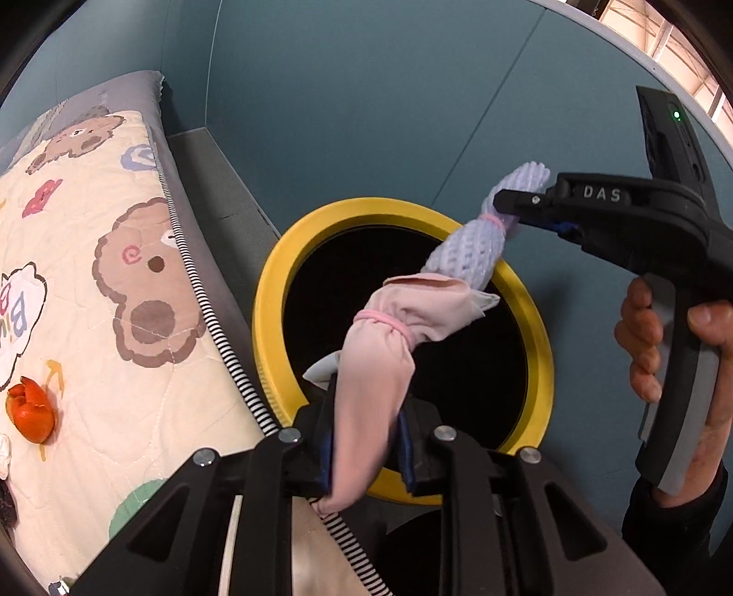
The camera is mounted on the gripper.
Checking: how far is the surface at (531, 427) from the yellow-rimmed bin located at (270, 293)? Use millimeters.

~228 millimeters

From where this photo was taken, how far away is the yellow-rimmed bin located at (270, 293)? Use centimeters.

Its depth is about 17.7 centimeters.

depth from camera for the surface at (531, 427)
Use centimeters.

Depth: 19.1 centimeters.

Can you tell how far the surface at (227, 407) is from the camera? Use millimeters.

I'd estimate 157 millimeters.

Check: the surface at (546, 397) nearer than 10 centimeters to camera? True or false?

false

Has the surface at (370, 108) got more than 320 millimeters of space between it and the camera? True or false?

true

